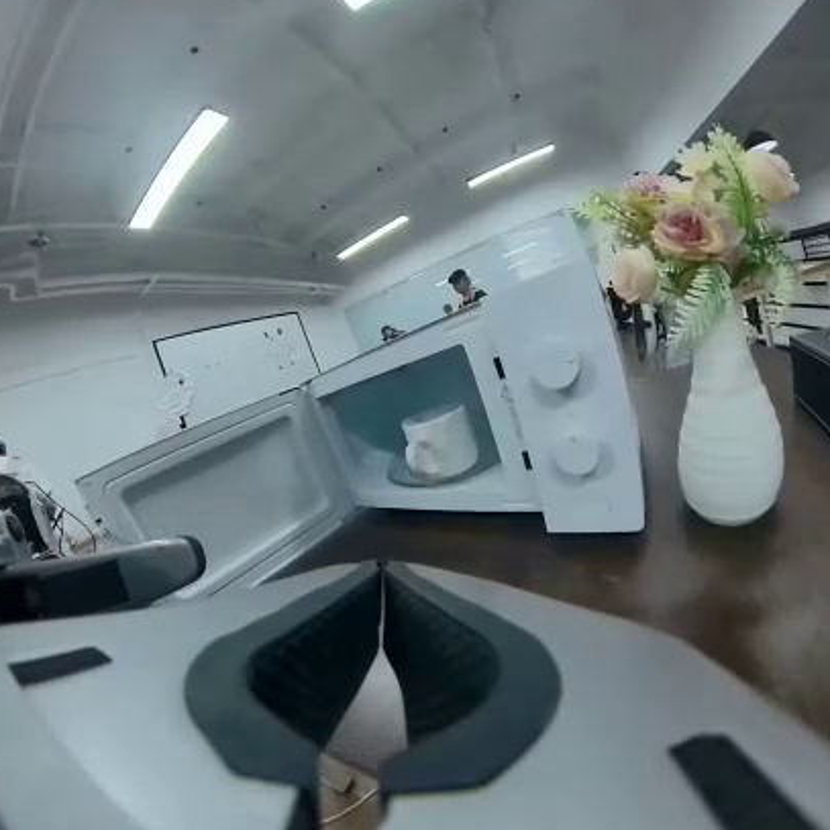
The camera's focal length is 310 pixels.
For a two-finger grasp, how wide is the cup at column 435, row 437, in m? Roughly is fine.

0.10 m

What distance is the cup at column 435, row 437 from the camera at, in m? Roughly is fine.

0.41 m

